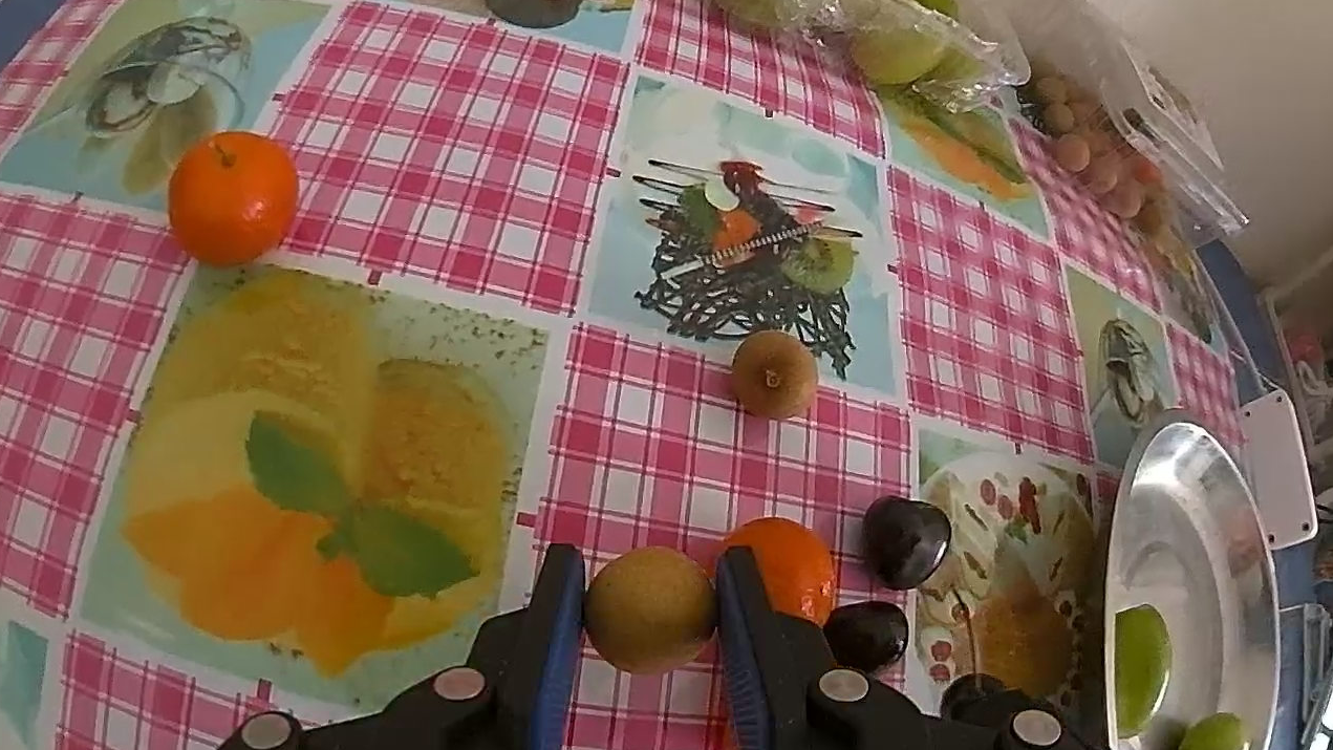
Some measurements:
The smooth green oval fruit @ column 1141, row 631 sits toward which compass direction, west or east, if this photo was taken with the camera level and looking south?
West
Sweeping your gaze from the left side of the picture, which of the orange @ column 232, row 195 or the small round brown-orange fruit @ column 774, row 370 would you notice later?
The small round brown-orange fruit
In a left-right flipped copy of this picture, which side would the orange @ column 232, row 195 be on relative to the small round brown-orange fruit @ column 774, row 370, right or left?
Right
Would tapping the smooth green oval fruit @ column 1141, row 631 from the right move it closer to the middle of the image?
Yes
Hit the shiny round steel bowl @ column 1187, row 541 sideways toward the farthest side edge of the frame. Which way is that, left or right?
Left
